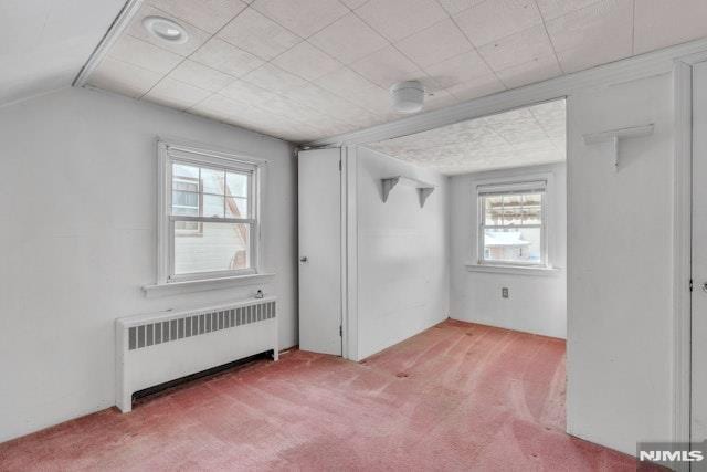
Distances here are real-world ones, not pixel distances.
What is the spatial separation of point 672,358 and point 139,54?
349 cm

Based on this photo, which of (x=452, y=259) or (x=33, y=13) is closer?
(x=33, y=13)

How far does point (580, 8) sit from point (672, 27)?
55 cm

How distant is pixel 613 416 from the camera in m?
1.97

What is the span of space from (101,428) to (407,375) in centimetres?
234

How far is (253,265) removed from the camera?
3.39m

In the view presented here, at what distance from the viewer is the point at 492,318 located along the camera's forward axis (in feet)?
15.4

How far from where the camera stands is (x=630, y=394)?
6.30ft

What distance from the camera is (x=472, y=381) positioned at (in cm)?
288

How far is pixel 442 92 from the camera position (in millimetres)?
2396

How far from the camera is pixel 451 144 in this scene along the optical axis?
338 centimetres

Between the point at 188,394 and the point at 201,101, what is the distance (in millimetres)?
2360

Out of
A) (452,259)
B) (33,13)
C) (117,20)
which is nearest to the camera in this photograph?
(33,13)

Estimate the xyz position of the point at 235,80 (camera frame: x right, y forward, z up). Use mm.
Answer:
(-805, 2213, 1065)

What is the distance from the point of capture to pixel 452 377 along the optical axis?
2.97 meters

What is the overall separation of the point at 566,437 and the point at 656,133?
1.92 m

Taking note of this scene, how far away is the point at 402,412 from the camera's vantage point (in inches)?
92.7

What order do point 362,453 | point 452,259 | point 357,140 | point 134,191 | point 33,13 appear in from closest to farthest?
point 33,13, point 362,453, point 134,191, point 357,140, point 452,259

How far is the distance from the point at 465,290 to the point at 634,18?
390cm

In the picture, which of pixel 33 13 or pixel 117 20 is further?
pixel 117 20

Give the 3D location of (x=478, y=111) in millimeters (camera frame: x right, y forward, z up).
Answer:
(982, 2533, 977)

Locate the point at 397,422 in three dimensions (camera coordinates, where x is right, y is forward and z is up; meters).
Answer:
(0.30, 2.22, -1.28)
